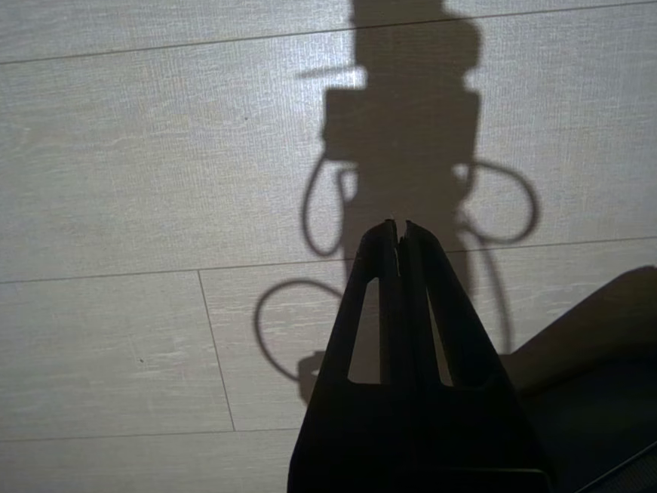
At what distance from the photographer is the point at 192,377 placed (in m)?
0.516

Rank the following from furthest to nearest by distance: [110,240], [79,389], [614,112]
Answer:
[79,389] → [110,240] → [614,112]

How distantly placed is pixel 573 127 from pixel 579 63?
5.0cm

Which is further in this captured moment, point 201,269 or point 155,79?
point 201,269

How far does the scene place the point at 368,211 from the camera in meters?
0.439

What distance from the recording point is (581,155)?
408 mm

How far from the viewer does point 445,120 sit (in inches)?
16.06

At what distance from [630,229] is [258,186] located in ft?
1.099

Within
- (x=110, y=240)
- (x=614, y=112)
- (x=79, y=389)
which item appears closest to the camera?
(x=614, y=112)

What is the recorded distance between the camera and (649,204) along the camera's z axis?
41.7 cm

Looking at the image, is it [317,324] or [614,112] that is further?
[317,324]

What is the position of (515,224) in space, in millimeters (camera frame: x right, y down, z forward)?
(168, -20, 433)

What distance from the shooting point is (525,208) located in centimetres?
42.8

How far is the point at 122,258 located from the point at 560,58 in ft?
1.382

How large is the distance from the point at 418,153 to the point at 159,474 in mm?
463

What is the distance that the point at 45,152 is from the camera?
1.459ft

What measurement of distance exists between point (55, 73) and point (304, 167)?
0.717 feet

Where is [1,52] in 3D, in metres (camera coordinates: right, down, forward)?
(-0.266, -0.158, 0.418)

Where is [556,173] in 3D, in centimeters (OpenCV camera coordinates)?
(19.7, -6.3, 41.5)

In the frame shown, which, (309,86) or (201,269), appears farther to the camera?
(201,269)

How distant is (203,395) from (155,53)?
1.097 feet

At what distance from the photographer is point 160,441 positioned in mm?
551

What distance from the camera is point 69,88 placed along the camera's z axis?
1.390ft
